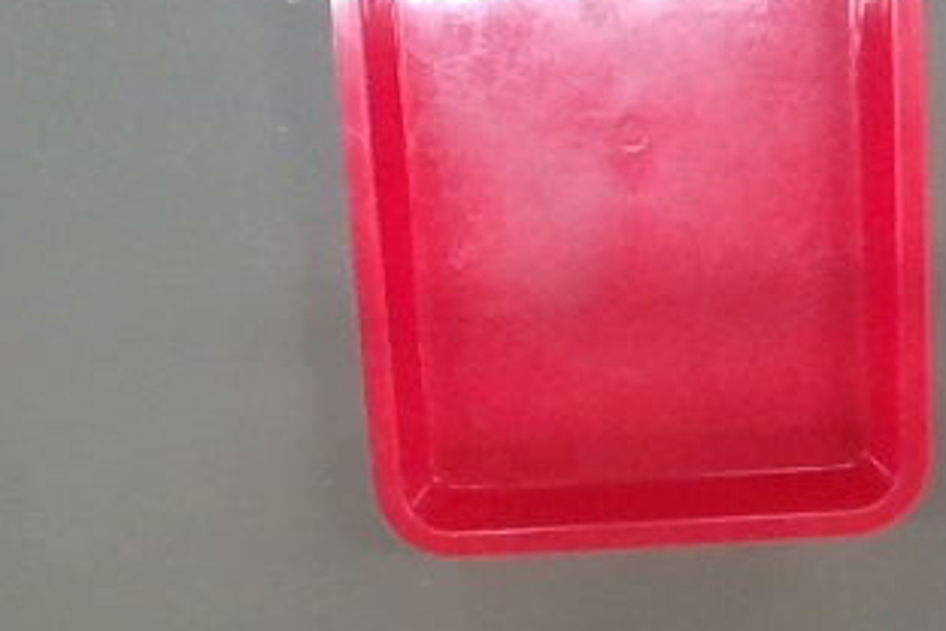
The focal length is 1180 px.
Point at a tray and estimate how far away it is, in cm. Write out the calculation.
Location: (626, 47)
Edges: (348, 202), (924, 167)
Size in pixels = sqrt((924 - 348)**2 + (202 - 167)**2) = 577 px
True size ~ 26.4 cm
Distance = focal length * true size / size in pixels = 1180 * 26.4 / 577 = 54.0 cm
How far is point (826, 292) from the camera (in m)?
0.572
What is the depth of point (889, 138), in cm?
54.3
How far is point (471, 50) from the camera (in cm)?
55.6
